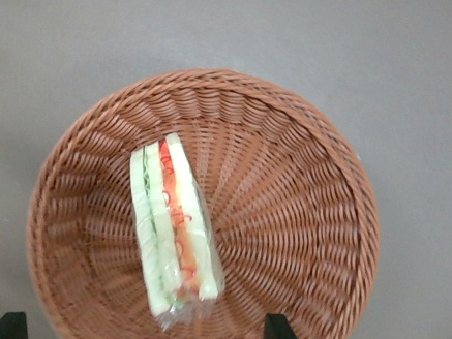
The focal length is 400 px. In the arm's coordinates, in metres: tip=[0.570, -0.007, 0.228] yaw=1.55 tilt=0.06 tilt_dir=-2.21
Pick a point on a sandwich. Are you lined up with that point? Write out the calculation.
Sandwich: at (173, 234)
Going straight down, the gripper lands at: (169, 244)
Offset right in the image ≈ 0.003 m
Offset up in the image ≈ 0.006 m
Image right, in the arm's axes = (cos(yaw), sin(yaw)) = (cos(1.55), sin(1.55)) = (0.021, 1.000)
Image up, in the arm's axes = (-sin(yaw), cos(yaw)) = (-1.000, 0.021)
Move = offset right * image right + offset up * image up = 0.003 * (0.021, 1.000) + 0.006 * (-1.000, 0.021) = (-0.006, 0.003) m
New position = tip + move = (0.570, -0.007) + (-0.006, 0.003) = (0.564, -0.004) m
Distance to move = sqrt((-0.006)^2 + 0.003^2) = 0.007 m
Lined up (within 0.02 m)? 0.007 < 0.02, so yes
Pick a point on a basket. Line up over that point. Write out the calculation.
Basket: at (291, 249)
Going straight down, the gripper lands at: (169, 244)
Offset right in the image ≈ 0.106 m
Offset up in the image ≈ -0.029 m
Image right, in the arm's axes = (cos(yaw), sin(yaw)) = (cos(1.55), sin(1.55)) = (0.021, 1.000)
Image up, in the arm's axes = (-sin(yaw), cos(yaw)) = (-1.000, 0.021)
Move = offset right * image right + offset up * image up = 0.106 * (0.021, 1.000) + (-0.029) * (-1.000, 0.021) = (0.031, 0.105) m
New position = tip + move = (0.570, -0.007) + (0.031, 0.105) = (0.601, 0.098) m
Distance to move = sqrt(0.031^2 + 0.105^2) = 0.109 m
Lined up before moving (within 0.02 m)? 0.109 >= 0.02, so no
